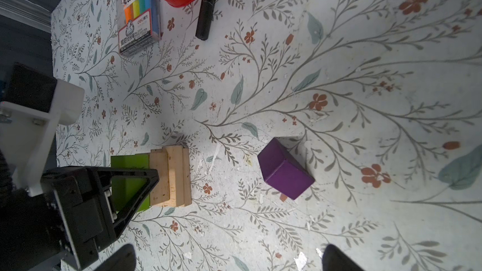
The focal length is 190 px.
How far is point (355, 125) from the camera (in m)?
0.163
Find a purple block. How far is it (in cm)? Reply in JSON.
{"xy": [284, 169], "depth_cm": 17.0}
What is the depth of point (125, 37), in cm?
31.9
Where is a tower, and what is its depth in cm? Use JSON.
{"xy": [174, 178], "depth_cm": 24.4}
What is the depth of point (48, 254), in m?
0.144
